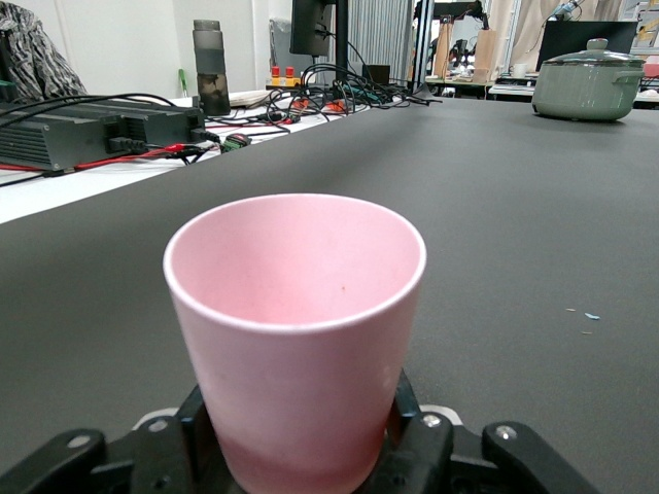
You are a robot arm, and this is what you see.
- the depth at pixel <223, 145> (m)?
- It's 0.605 m away.
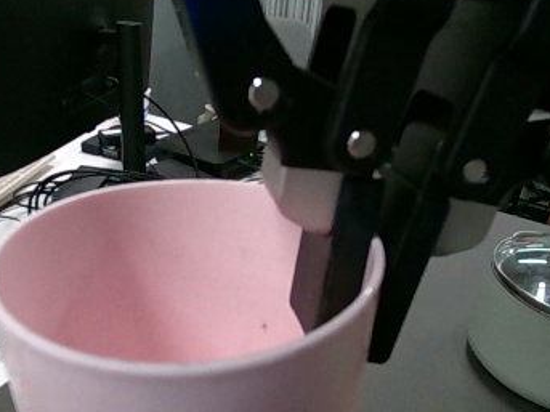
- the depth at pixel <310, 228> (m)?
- It's 0.126 m away.
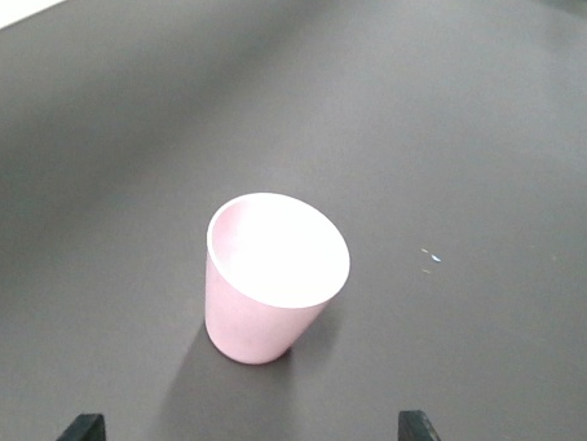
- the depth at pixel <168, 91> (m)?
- It's 0.463 m away.
